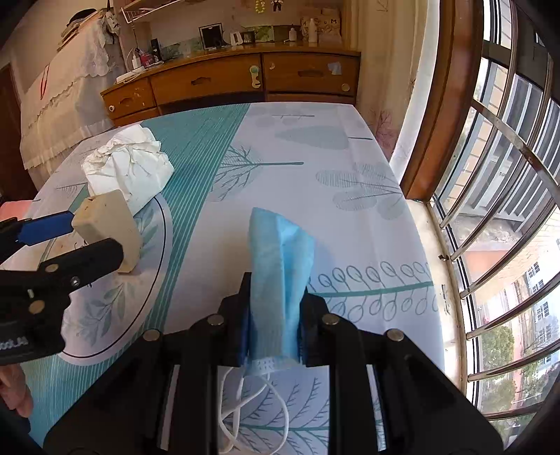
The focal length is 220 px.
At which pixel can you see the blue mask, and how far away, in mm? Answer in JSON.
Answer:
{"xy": [280, 252], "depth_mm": 97}

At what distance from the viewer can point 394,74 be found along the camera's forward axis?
0.334 m

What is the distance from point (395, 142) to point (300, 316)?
1.633 ft

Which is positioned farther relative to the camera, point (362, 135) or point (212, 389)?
point (362, 135)

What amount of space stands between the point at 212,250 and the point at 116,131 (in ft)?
1.358

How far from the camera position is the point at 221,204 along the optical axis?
170mm

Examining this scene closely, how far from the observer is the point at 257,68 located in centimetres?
61.6

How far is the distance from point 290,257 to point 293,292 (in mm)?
18

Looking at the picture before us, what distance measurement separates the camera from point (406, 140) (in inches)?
16.92

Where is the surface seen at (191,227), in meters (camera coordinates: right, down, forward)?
(-0.063, 0.007, 0.156)

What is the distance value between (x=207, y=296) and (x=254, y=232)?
0.175ft

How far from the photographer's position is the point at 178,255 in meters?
0.141

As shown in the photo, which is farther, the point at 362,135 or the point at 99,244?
the point at 362,135

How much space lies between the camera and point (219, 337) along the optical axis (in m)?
0.071

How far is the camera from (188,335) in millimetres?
67

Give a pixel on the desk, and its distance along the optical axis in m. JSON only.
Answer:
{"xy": [315, 147], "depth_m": 0.220}

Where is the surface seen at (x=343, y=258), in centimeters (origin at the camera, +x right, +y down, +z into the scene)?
(4.5, 2.6, 13.3)

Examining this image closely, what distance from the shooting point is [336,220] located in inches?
6.04

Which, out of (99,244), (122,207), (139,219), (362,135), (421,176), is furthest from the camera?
(421,176)
